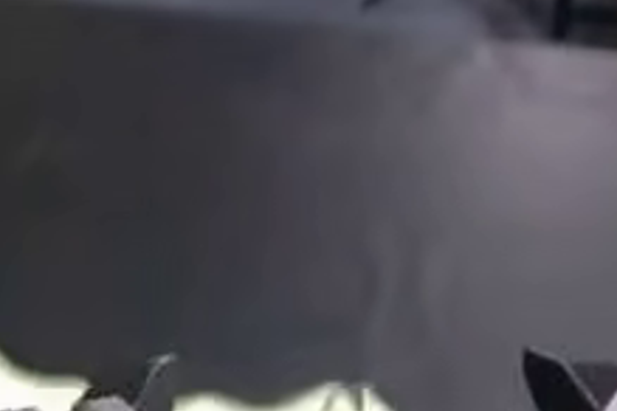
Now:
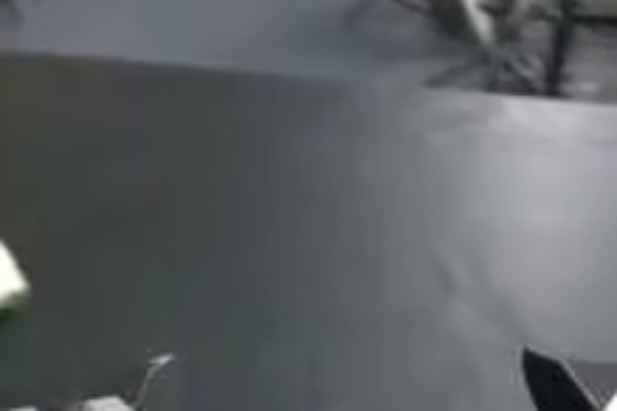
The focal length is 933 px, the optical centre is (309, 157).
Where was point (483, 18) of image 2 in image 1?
out of view
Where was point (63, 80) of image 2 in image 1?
[0, 25]
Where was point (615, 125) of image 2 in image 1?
[590, 79]
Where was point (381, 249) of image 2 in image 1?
[312, 244]
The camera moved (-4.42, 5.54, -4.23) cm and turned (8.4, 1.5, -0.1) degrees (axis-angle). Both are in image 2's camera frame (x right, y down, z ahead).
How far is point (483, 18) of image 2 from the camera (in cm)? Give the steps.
In image 1: out of view, so can't triangulate
Estimated depth ≈ 323.5 cm
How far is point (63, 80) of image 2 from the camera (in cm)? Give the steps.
In image 1: (0, 25)
Lens distortion: small
With the camera's turn undone = (0, 25) rotated by (-8.4, -1.5, 0.1) degrees = (-24, 162)
Shift in x = -24 − 63 = -87 px
Pixels from centre = -24 − 309 = -333 px
Depth = (focal length × move right − pixels from centre × move ahead) / shift = (933 × (-4.42) − (-333) × (-4.23)) / (-87) = (-4123.86 − 1408.59) / (-87) = -5532.45 / (-87) = 63.6 cm
